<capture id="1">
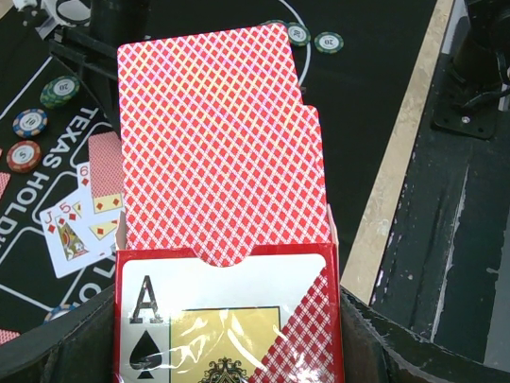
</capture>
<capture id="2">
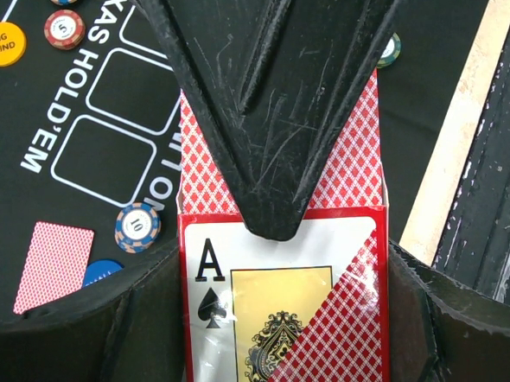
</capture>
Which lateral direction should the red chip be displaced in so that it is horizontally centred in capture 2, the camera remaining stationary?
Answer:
right
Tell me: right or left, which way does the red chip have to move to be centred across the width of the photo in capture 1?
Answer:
right
